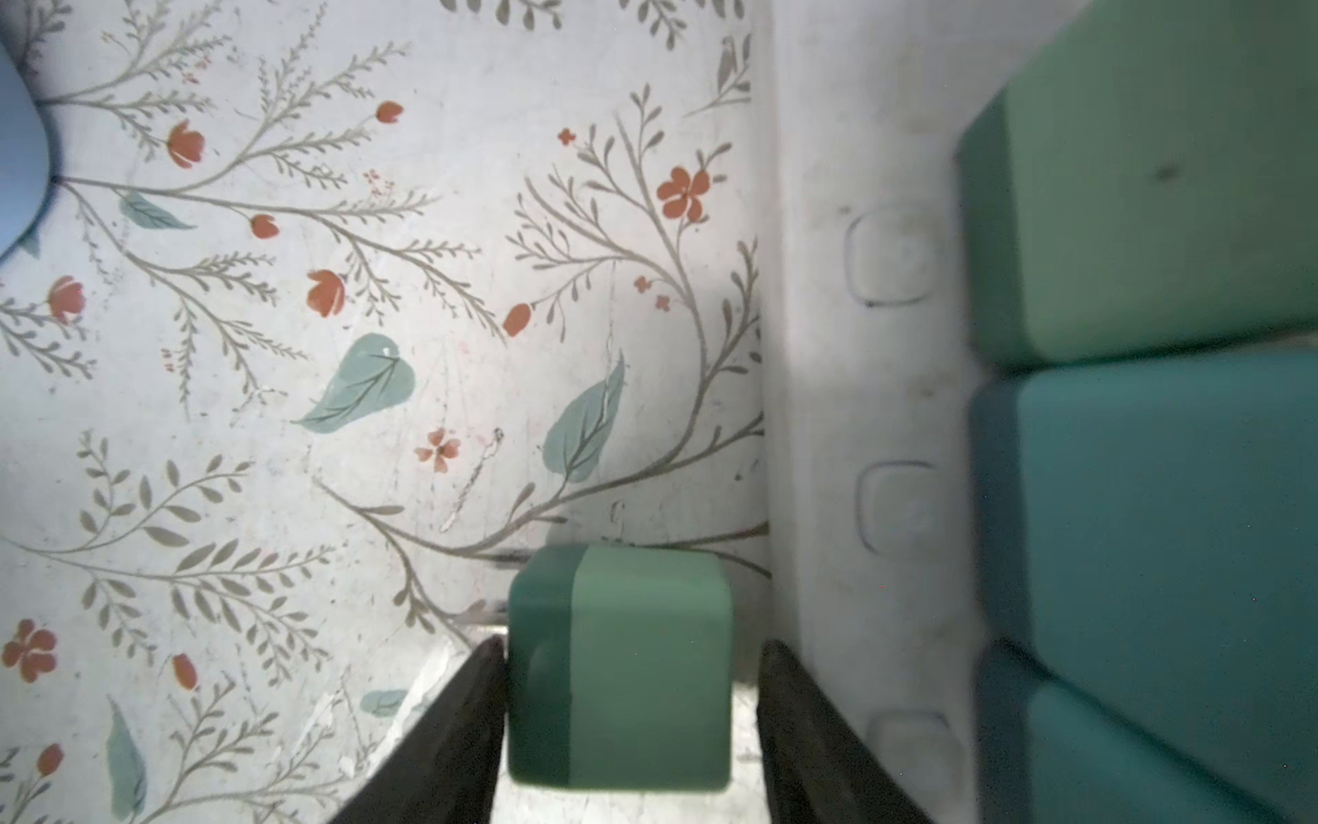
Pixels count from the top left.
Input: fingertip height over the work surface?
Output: 0.02 meters.
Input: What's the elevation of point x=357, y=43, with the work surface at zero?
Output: 0.00 meters.
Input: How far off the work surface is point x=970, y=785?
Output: 0.03 meters.
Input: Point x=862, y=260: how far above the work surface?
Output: 0.03 meters.
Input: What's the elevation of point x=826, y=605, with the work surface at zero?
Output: 0.03 meters.
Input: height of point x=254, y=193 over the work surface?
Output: 0.00 meters.
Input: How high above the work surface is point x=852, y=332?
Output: 0.03 meters.
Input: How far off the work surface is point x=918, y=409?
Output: 0.03 meters.
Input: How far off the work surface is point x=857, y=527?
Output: 0.03 meters.
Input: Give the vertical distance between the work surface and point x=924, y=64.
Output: 0.03 meters.
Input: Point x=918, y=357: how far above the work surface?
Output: 0.03 meters.
